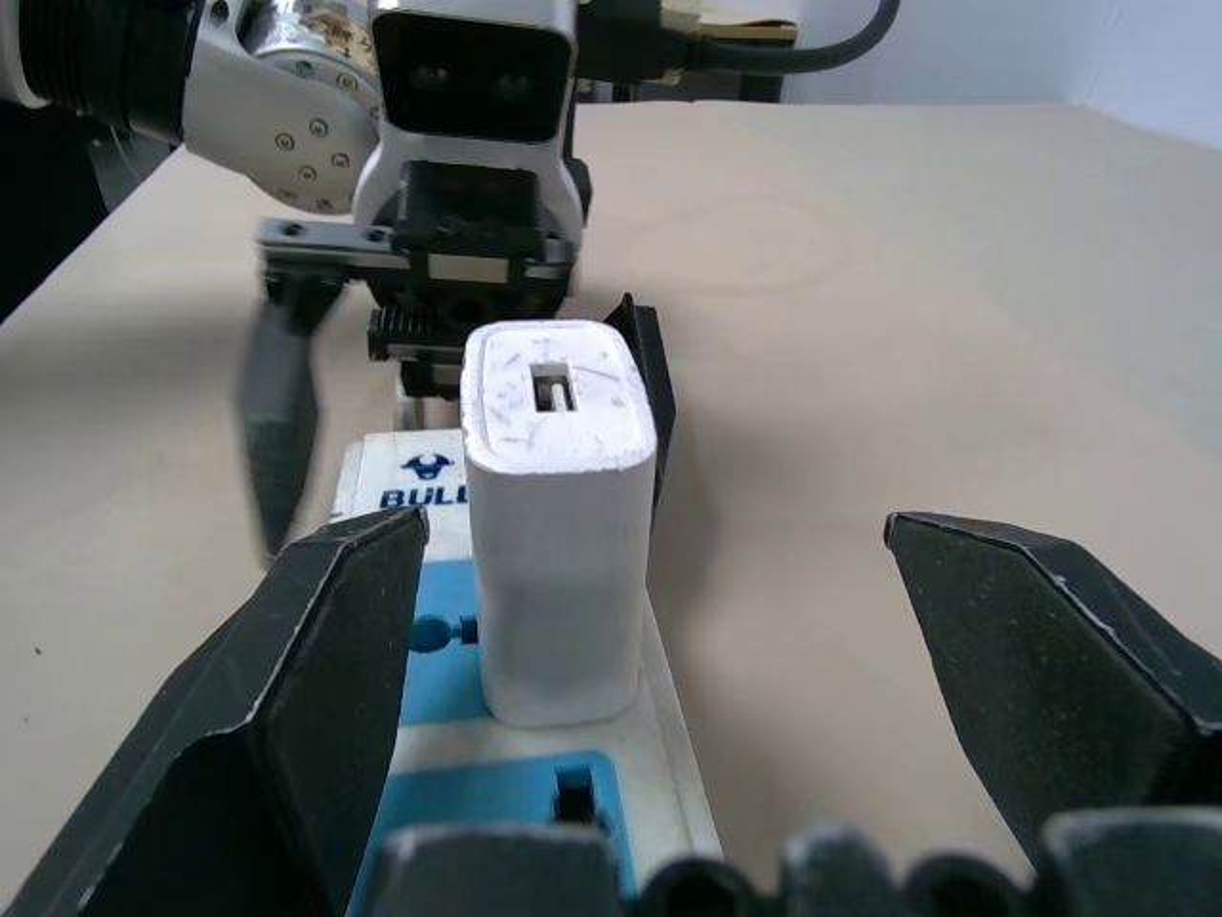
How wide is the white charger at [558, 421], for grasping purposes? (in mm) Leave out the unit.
23

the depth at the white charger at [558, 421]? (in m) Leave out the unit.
0.098

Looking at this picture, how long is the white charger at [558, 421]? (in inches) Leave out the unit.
2.4

